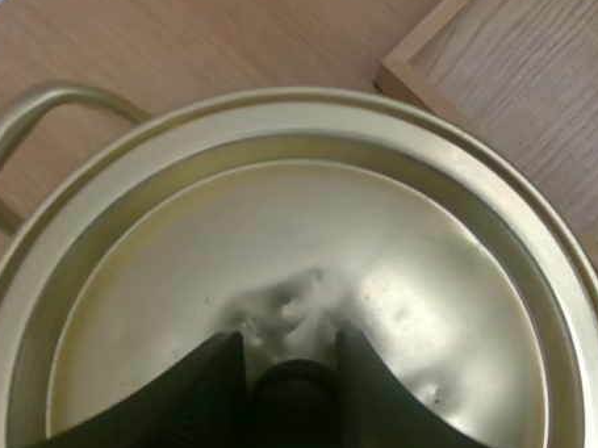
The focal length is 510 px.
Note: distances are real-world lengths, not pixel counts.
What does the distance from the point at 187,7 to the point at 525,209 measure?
0.184m

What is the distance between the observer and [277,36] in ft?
0.793

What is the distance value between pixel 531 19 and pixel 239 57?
0.136 metres

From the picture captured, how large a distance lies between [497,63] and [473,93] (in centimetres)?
1.8

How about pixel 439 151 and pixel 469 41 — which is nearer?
pixel 439 151

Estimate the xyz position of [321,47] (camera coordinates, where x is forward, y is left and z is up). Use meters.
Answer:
(0.240, -0.011, 0.082)

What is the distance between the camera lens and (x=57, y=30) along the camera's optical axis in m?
0.247

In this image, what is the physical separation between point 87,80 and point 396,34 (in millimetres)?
144

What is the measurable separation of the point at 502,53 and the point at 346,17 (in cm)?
7.4

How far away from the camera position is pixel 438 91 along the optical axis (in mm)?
226

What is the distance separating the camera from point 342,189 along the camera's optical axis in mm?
148

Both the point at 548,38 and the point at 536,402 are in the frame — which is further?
the point at 548,38

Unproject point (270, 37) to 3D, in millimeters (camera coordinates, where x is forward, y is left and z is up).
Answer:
(242, 13, 87)

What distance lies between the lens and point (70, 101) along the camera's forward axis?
15.1 cm

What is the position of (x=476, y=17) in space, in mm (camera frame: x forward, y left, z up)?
(228, -81, 95)

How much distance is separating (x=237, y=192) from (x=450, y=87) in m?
0.126

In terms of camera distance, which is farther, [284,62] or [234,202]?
[284,62]

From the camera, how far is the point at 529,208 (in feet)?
0.453

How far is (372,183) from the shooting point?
0.485 feet

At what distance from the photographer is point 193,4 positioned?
24.5 centimetres

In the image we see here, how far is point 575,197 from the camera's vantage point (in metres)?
0.220
